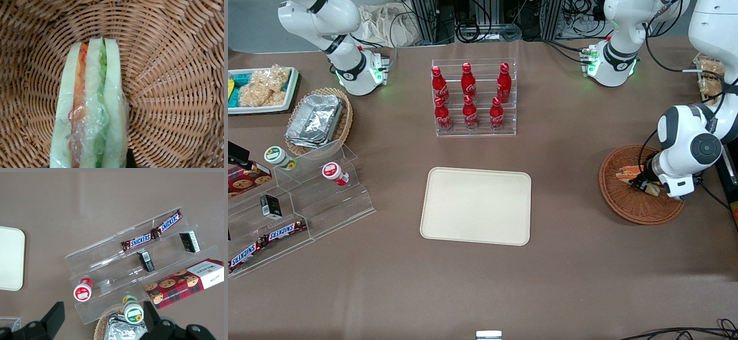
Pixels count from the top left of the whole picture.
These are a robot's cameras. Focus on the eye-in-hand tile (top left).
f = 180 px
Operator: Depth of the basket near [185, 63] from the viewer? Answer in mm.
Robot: About 176 millimetres from the camera.
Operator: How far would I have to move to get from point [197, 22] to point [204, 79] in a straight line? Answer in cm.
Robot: Best guess: 6 centimetres.
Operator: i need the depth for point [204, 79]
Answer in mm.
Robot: 177 millimetres, roughly.
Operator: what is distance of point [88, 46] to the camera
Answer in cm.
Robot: Maybe 16 centimetres.
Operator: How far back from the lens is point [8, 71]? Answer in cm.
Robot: About 20 centimetres from the camera.
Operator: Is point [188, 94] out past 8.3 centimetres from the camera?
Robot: Yes.
